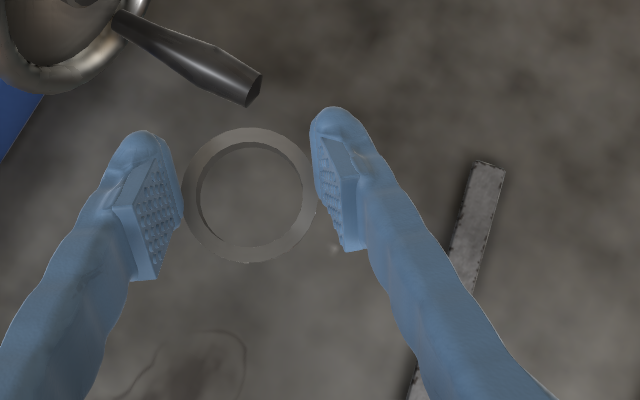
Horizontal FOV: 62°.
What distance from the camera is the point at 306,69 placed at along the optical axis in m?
0.33

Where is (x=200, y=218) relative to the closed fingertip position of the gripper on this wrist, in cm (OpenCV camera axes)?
(-1.5, 1.7, 0.0)

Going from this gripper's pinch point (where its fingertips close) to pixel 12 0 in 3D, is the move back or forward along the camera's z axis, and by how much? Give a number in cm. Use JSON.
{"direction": "forward", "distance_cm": 3.3}

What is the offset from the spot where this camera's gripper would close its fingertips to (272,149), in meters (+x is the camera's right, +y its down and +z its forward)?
(0.008, -0.006, 0.009)

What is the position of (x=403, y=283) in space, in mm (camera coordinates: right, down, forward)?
(17, 17, 109)

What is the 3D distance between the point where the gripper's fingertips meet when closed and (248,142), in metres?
0.01

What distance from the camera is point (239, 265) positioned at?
30.9 centimetres

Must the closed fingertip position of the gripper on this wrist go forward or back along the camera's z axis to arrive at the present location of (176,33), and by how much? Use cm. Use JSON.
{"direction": "forward", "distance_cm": 7.7}

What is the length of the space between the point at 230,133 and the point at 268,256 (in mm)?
44

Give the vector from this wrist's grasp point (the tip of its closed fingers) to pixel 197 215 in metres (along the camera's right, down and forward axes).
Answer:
(-0.016, 0.016, 0.001)

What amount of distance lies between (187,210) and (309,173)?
42 millimetres

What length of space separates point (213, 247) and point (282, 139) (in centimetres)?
4.3

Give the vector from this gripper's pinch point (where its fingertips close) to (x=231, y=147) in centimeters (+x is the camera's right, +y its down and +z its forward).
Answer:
(-0.6, -0.7, 0.7)

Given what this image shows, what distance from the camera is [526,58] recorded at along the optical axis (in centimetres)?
33.4

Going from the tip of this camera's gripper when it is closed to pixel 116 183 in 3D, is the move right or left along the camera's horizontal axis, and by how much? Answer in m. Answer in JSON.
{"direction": "left", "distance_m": 0.033}

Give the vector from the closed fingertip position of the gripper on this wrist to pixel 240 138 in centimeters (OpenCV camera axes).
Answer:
(-0.2, -1.0, 0.5)

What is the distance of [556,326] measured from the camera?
0.31 metres

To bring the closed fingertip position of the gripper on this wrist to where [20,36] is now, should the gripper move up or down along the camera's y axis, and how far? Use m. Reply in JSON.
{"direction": "up", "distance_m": 0.055}

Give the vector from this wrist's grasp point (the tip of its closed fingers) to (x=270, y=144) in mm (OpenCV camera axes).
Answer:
(8, -8, 5)

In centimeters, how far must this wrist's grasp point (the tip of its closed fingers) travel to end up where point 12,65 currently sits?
9.9
